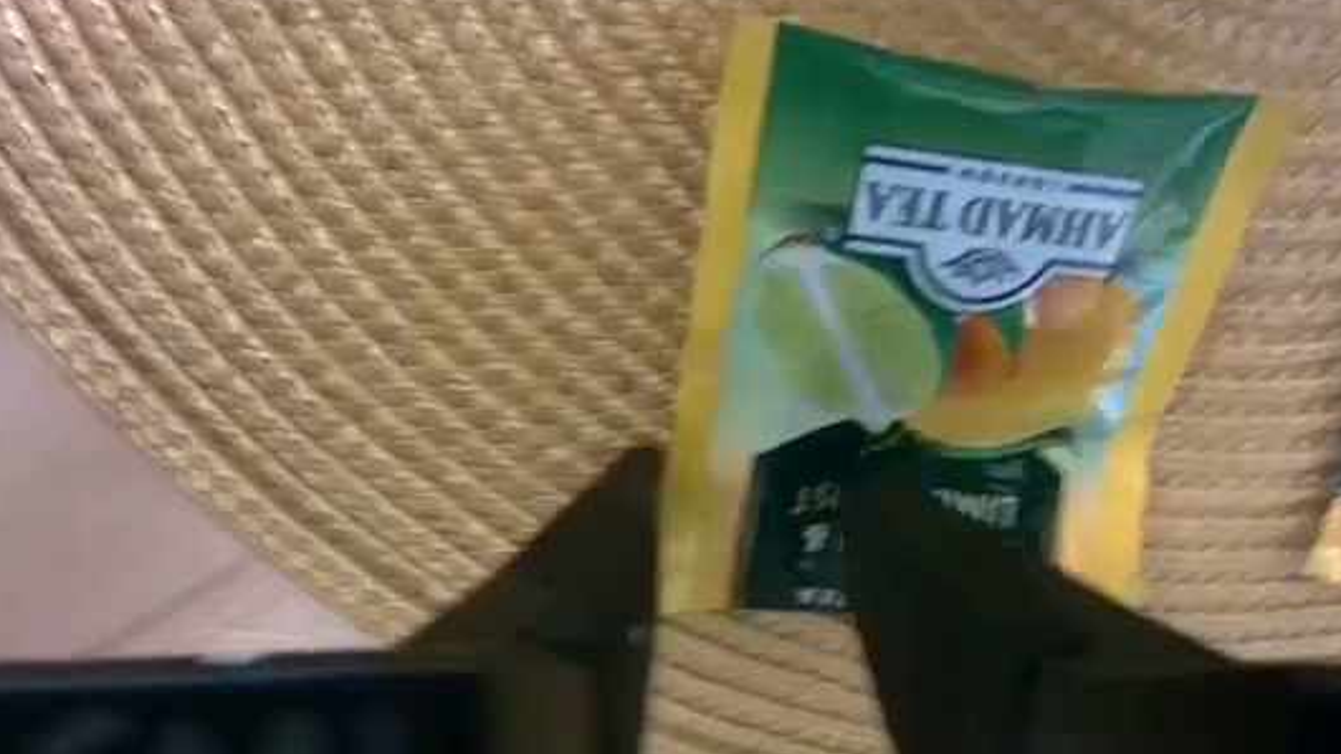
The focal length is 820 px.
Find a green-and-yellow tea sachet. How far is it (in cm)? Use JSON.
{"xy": [972, 223], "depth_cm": 9.0}
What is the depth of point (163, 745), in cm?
3.6
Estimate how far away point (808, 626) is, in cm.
11.2
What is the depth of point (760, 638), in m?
0.112
